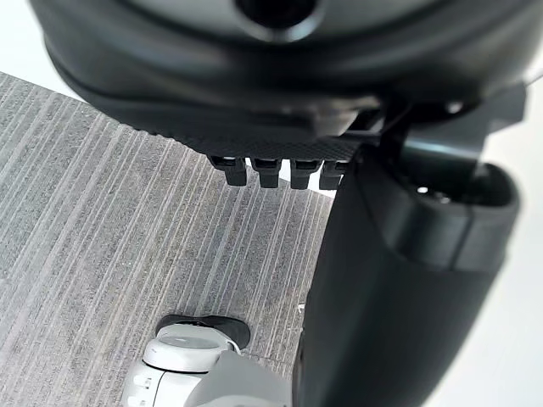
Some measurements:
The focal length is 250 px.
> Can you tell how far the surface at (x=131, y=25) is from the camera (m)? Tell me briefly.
0.044 m, roughly.
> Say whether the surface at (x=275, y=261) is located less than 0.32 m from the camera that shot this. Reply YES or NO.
NO.
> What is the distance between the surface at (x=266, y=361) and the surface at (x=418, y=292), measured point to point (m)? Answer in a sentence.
My estimate is 0.635 m.
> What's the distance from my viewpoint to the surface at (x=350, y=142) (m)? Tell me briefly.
Roughly 0.068 m from the viewpoint.
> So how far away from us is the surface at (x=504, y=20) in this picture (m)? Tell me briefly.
0.038 m from the camera.
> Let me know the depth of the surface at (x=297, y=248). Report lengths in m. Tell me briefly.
About 0.663 m from the camera.
